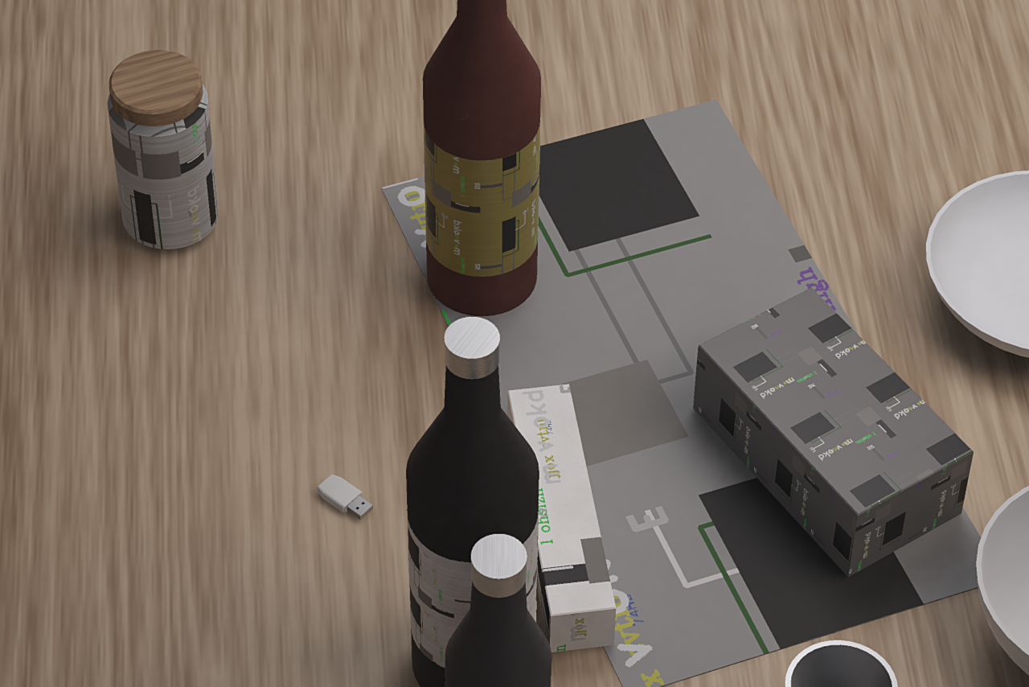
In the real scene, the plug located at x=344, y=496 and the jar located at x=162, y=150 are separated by 0.3 metres, point to point.
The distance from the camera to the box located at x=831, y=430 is 1.9 metres.
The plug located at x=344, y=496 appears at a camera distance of 1.9 metres.
